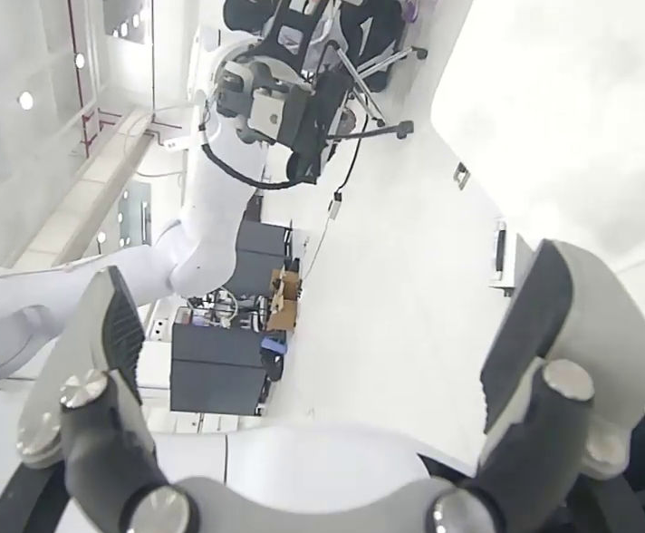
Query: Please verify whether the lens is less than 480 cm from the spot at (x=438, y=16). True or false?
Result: true
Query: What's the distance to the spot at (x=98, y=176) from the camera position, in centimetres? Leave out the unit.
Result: 671.5
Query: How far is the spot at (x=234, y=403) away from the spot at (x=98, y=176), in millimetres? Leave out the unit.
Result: 4411
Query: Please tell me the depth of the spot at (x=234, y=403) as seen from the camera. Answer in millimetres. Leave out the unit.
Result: 5777
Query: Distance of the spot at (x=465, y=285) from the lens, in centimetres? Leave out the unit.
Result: 164.6
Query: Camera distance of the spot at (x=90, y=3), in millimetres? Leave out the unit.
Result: 6252
